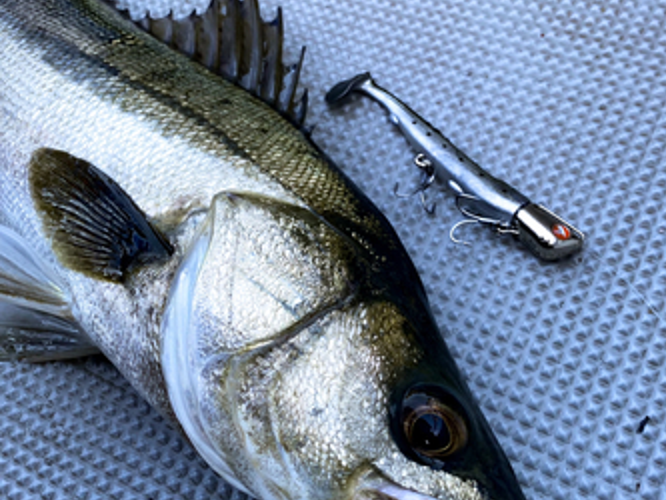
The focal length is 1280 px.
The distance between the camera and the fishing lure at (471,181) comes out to 45 cm.
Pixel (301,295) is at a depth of 37 cm.
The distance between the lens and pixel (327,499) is 35 cm.
